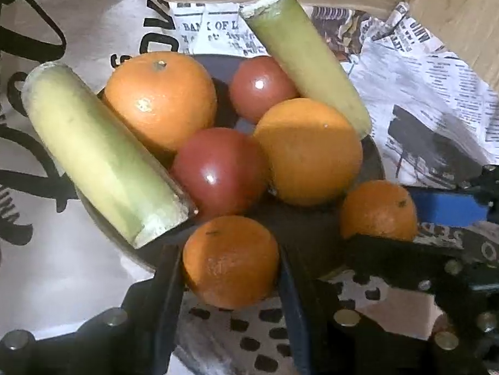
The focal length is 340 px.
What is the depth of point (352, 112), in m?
0.20
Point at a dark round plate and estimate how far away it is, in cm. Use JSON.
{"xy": [309, 231], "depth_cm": 17.9}
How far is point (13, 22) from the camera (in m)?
0.17
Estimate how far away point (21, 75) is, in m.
0.20
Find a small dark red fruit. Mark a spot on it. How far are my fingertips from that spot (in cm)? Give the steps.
Where the fingertips would meet: pixel (231, 255), depth ≈ 13.1 cm
Small dark red fruit: pixel (221, 166), depth ≈ 14.9 cm
Ahead = object depth - fingertip depth = 14.9 - 13.1 = 1.8 cm
Right of the fingertips ≈ -0.5 cm
Down from the fingertips ≈ -3.5 cm
Straight-line distance = √(ahead² + right² + down²) = √(1.8² + (-0.5)² + (-3.5)²) = 4.0 cm
